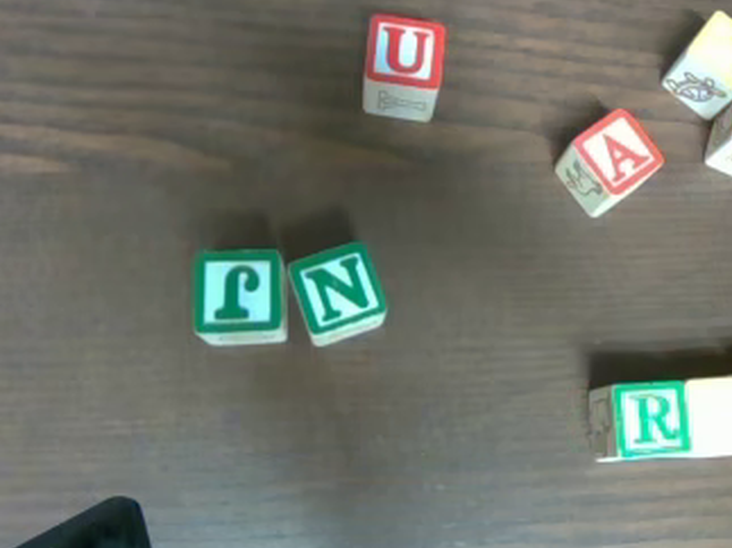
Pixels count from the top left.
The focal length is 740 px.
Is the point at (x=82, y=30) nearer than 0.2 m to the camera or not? No.
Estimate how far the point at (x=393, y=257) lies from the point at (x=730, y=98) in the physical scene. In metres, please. Around 0.166 m.
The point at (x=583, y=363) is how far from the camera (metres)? Around 0.301 m.
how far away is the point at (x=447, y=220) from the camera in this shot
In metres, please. Around 0.314 m.
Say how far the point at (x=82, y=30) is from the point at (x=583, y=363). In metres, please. Around 0.249 m.
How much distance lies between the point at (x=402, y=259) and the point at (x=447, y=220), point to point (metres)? Around 0.026 m.
